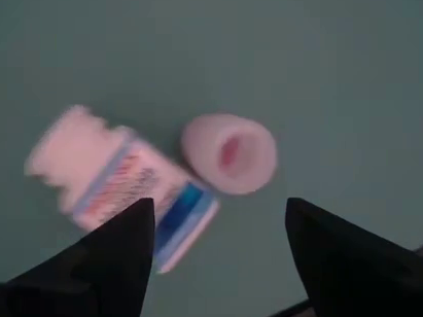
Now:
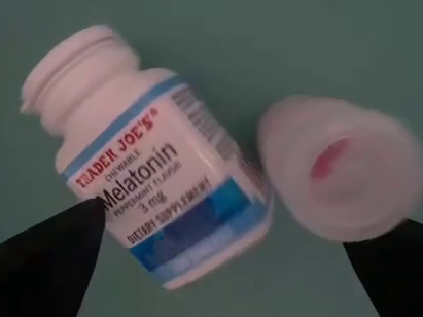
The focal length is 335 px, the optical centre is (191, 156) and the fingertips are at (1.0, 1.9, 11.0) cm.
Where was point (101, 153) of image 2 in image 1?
[102, 186]
